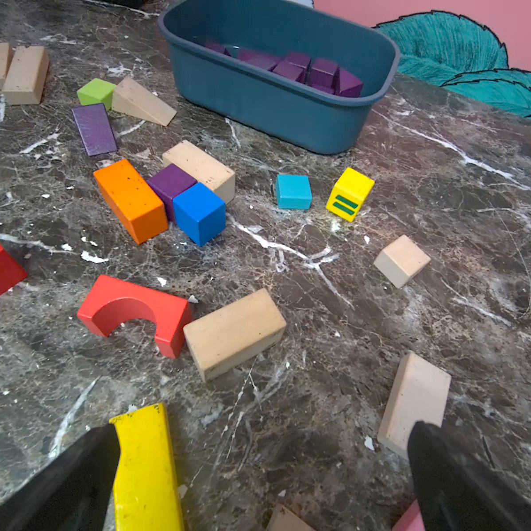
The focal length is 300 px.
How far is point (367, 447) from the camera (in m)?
0.187
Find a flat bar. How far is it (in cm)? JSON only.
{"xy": [94, 128], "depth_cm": 28.5}
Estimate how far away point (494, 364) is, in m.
0.224
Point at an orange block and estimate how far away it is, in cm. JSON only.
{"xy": [130, 199], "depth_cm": 23.0}
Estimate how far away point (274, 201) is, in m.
0.286
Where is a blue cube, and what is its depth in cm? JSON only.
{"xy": [199, 213], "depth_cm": 22.9}
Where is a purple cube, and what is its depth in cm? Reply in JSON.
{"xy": [171, 184], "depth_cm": 24.3}
